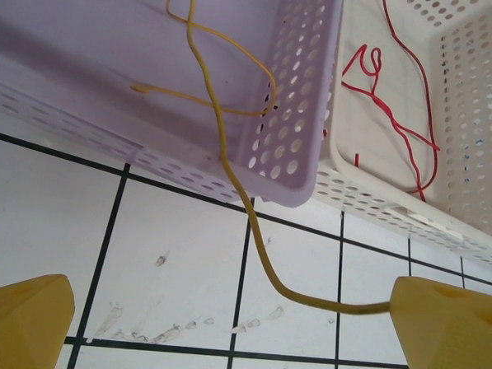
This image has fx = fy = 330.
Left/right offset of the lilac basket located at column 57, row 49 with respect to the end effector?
Left: 4.4 inches
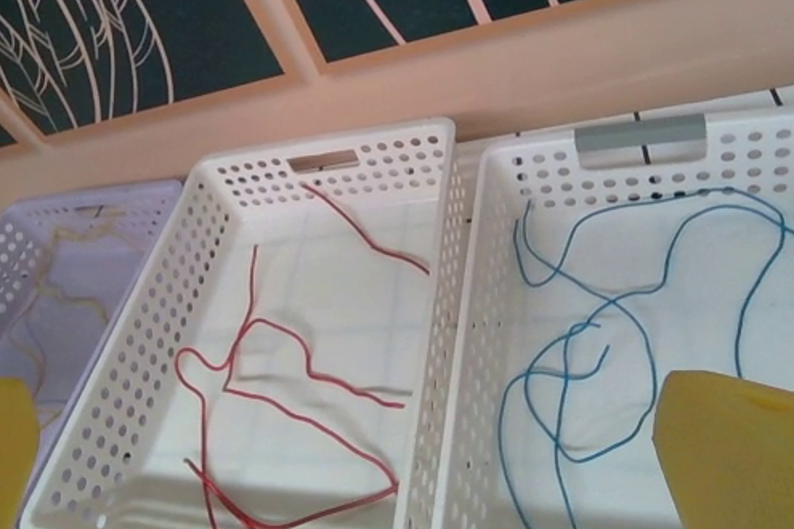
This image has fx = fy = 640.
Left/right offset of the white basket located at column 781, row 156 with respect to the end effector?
Right: 11.1 inches
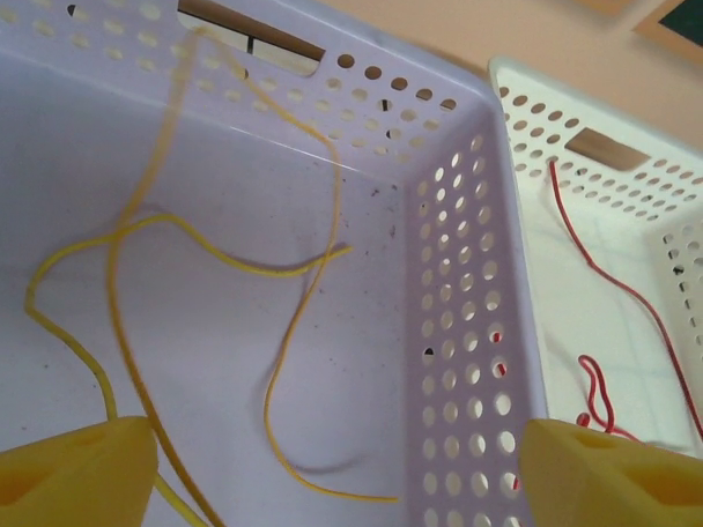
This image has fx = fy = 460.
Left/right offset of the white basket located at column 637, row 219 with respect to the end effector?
Right: 10.0 inches
